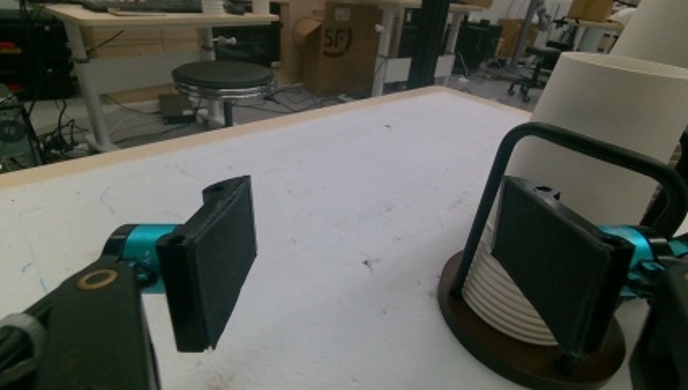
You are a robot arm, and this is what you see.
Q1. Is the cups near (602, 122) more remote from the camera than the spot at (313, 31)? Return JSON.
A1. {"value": false}

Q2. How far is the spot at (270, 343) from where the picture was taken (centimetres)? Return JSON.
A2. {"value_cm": 18.6}

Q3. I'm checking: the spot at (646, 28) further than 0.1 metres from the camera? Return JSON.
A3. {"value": true}

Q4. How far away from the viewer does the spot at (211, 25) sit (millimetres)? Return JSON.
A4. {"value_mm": 1306}

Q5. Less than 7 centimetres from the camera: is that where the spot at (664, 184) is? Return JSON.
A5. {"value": false}

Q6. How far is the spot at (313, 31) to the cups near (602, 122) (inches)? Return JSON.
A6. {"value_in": 101.6}

